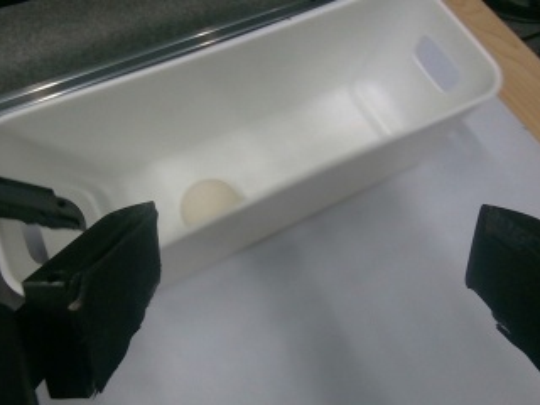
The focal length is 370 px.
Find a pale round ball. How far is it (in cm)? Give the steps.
Pixel: (206, 203)
Endpoints: (181, 213), (231, 188)
Span in pixels = √((231 − 181)² + (213 − 188)²) = 56 px
Actual span ≈ 4.1 cm
Depth = focal length × actual span ÷ span in pixels = 370 × 4.1 ÷ 56 = 27.1 cm
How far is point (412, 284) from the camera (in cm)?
26.0
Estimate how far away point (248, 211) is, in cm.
18.0
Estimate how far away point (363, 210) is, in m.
0.278
